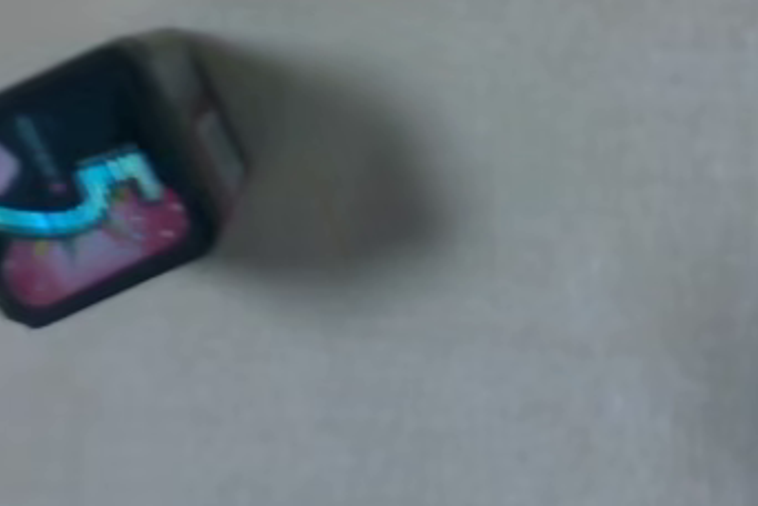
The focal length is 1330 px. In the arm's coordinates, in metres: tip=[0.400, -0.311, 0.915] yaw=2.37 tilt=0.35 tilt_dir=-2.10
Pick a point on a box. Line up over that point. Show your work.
Box: pixel (76, 187)
Where the gripper would land: (399, 179)
Offset right in the picture ≈ -0.054 m
Offset up in the picture ≈ 0.009 m
Picture right, in the arm's axes = (cos(yaw), sin(yaw)) = (cos(2.37), sin(2.37)) = (-0.717, 0.697)
Picture up, in the arm's axes = (-sin(yaw), cos(yaw)) = (-0.697, -0.717)
Move = offset right × picture right + offset up × picture up = -0.054 × (-0.717, 0.697) + 0.009 × (-0.697, -0.717) = (0.032, -0.044) m
Target = tip + move = (0.400, -0.311) + (0.032, -0.044) = (0.432, -0.355) m
Length of the move = √(0.032² + (-0.044)²) = 0.054 m
Lined up already (within 0.02 m)? 0.054 ≥ 0.02, so no
